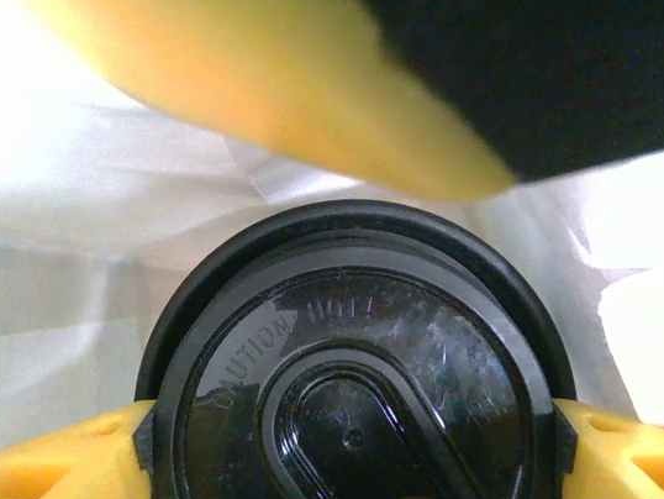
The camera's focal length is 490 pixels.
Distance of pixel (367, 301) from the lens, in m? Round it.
0.08m.
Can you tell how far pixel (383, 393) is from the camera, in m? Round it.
0.08m.
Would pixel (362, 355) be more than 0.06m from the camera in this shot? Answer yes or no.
Yes.
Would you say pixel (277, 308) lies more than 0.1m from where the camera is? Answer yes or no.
No.
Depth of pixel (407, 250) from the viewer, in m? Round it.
0.08m.
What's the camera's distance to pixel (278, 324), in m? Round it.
0.08m.
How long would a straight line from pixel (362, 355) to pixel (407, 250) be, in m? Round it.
0.02m.
